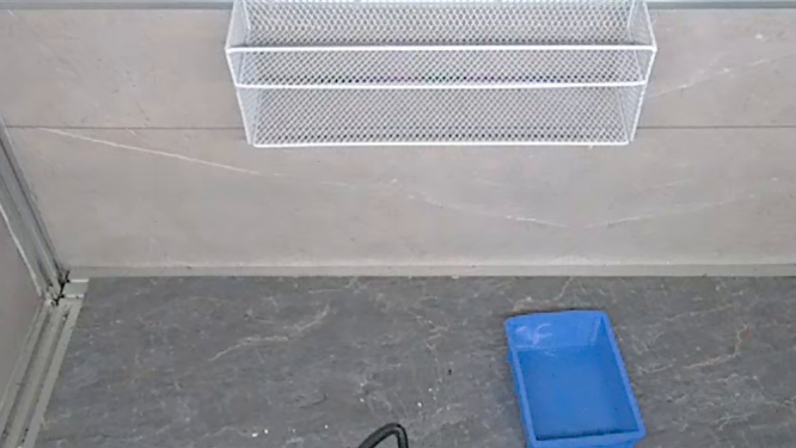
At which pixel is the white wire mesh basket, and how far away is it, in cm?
(568, 72), 90.5 cm
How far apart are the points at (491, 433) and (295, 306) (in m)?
0.34
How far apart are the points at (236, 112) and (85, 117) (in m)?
0.27
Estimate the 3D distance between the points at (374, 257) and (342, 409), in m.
0.27
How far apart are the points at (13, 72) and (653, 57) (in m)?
0.73
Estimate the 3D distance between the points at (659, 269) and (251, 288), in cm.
58.7
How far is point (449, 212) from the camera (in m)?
1.19
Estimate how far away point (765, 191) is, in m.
1.18
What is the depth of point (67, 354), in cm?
115.3
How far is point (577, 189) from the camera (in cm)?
116.8
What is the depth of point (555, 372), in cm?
111.4
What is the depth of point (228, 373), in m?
1.12
